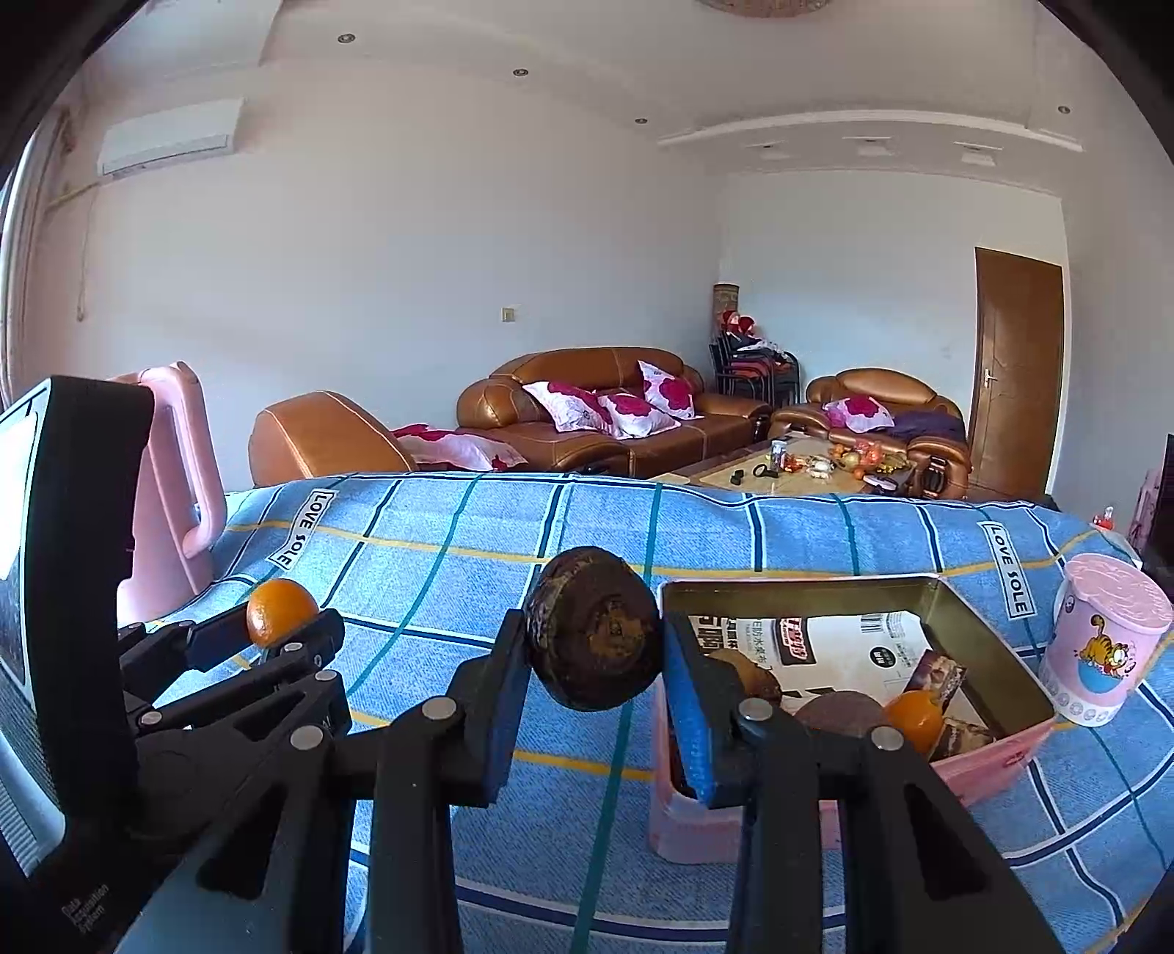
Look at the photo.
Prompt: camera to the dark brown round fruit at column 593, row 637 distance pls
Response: About 0.105 m

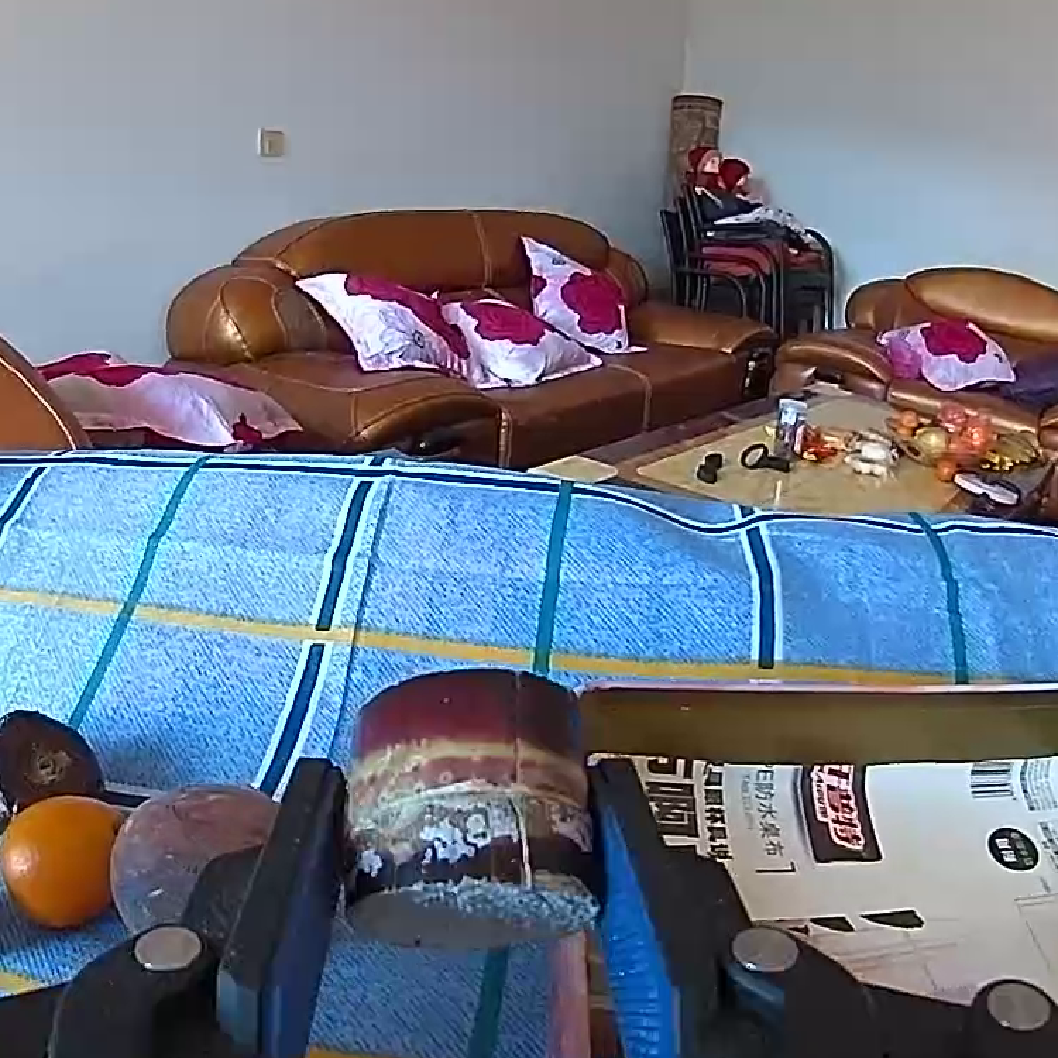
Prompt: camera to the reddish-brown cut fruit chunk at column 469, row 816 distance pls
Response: About 0.100 m

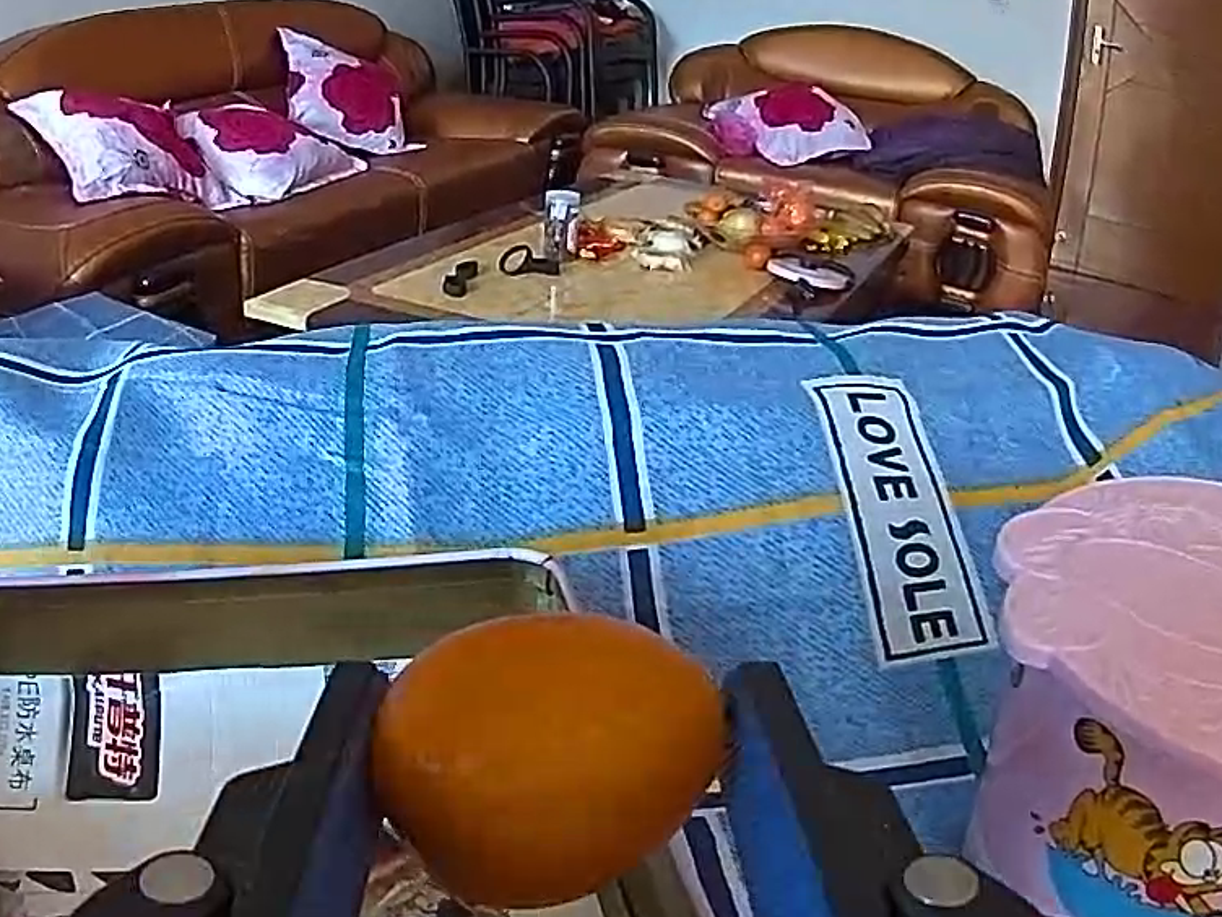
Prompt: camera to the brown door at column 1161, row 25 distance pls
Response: About 3.176 m

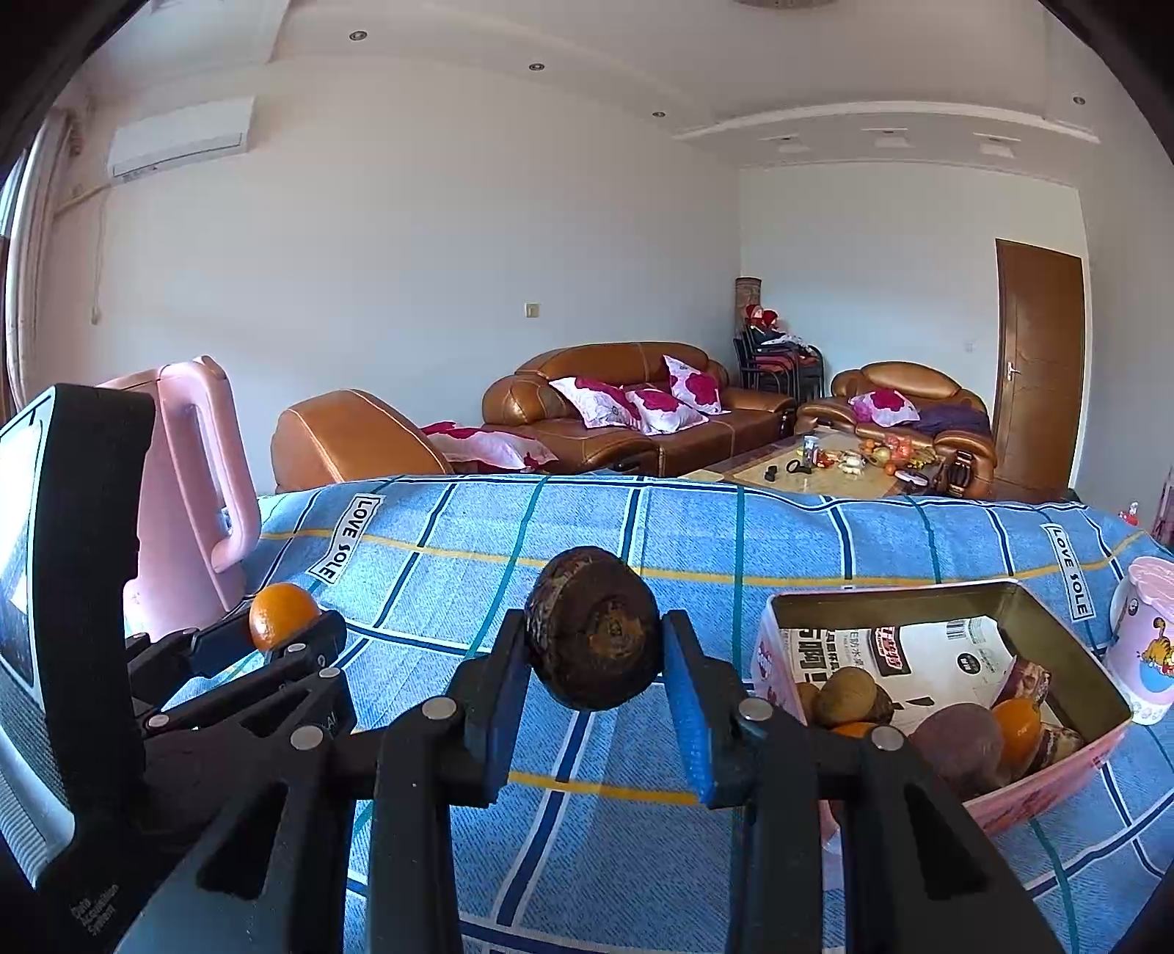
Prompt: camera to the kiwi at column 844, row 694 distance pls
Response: About 0.159 m

